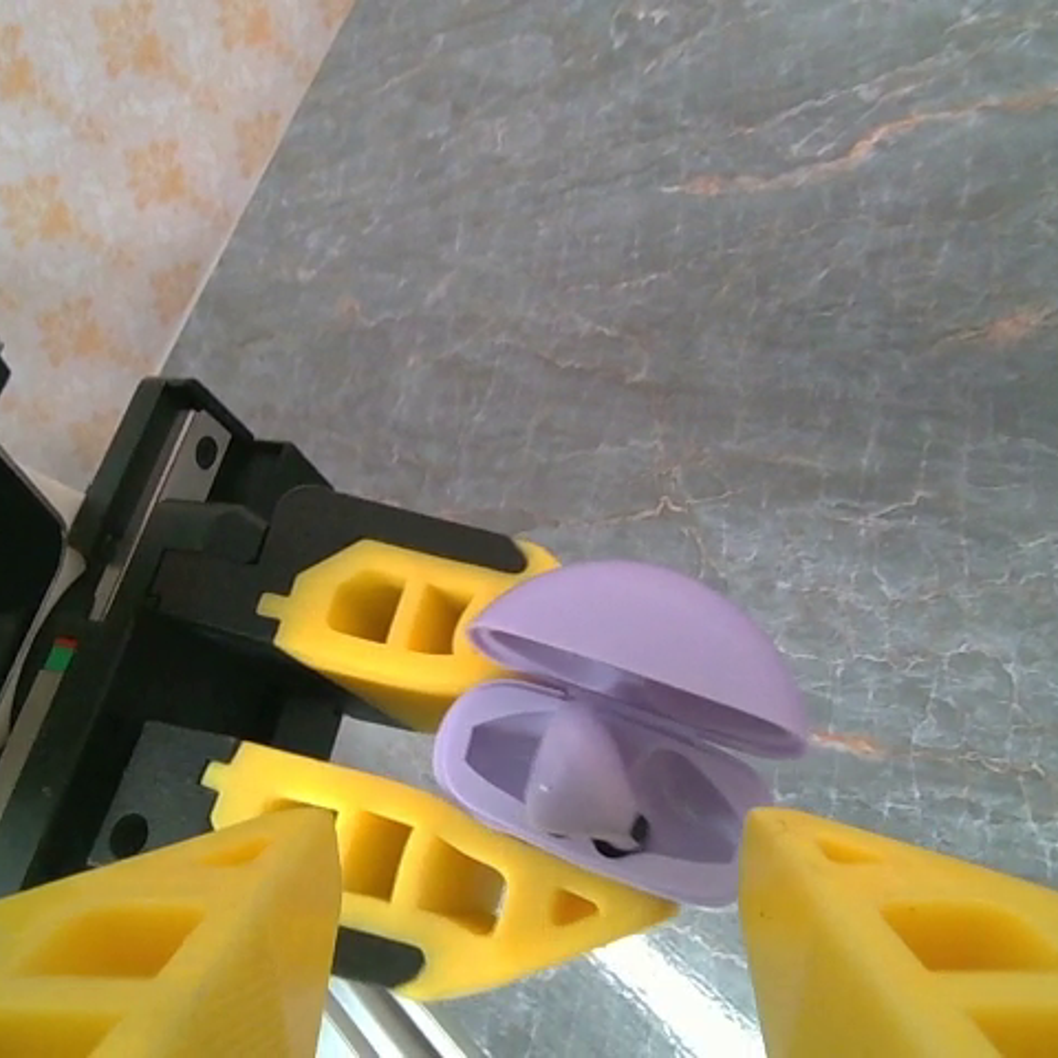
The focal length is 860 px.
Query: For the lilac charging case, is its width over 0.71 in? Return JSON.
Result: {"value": true}
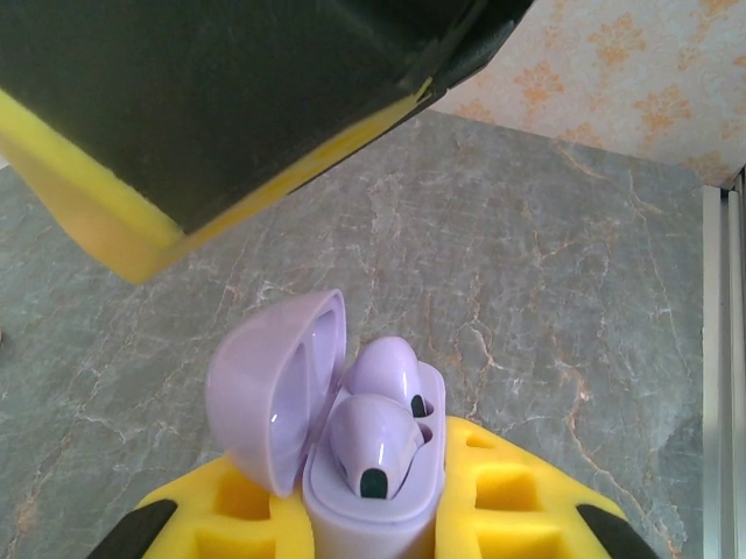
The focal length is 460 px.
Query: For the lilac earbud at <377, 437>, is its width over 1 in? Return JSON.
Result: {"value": false}
